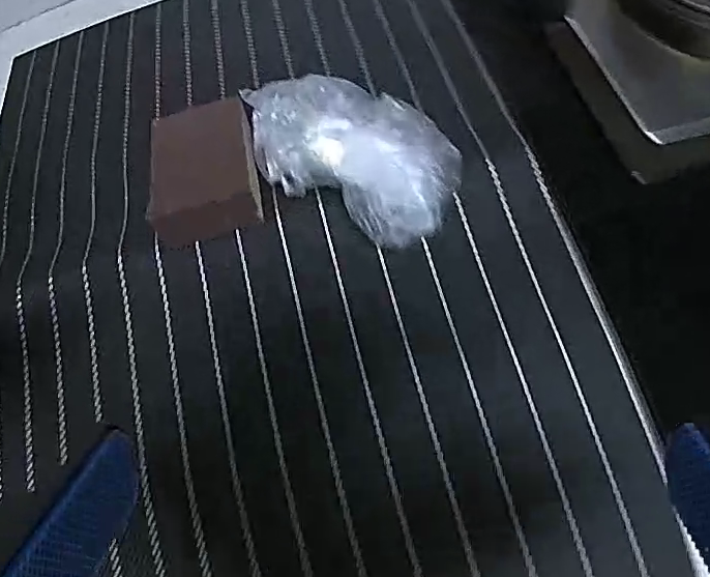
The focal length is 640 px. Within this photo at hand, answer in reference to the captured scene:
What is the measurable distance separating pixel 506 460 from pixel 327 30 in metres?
0.262

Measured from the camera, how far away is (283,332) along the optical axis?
27.2 cm

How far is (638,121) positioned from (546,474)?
0.173m

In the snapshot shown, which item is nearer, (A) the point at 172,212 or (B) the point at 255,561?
(B) the point at 255,561

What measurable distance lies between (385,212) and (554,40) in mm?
146

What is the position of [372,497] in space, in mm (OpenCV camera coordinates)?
(6, 80, 235)

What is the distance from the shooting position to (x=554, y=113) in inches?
11.74

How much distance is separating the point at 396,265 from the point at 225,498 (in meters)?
0.123

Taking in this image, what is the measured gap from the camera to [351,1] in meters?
0.367

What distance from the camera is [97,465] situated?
0.095 metres

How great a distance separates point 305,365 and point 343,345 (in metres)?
0.018

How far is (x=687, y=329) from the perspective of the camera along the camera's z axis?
0.783 ft

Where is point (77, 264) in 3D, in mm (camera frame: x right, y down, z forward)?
(-142, -11, 304)

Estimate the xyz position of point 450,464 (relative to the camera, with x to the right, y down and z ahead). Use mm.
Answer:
(36, 68, 236)

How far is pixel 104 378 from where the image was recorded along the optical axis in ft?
0.901

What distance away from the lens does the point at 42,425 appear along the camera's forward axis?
0.269m

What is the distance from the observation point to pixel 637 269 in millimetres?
255

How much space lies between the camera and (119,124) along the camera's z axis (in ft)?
1.139

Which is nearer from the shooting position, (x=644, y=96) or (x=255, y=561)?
(x=255, y=561)

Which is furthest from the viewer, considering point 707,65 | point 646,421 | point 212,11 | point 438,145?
point 212,11

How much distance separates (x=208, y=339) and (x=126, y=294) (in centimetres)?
5.1

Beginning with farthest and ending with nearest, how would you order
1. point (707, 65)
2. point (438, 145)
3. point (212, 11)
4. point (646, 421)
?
point (212, 11) → point (707, 65) → point (438, 145) → point (646, 421)

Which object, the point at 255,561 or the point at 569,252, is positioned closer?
the point at 255,561
